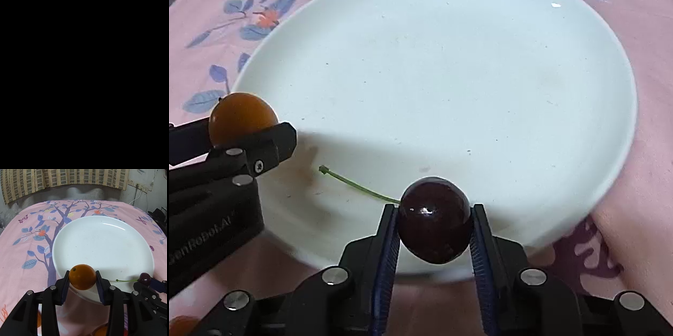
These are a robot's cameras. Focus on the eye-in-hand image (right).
Operator: Determine the physical width of the dark cherry near (434, 220).
Robot: Looks like 2.4 cm.
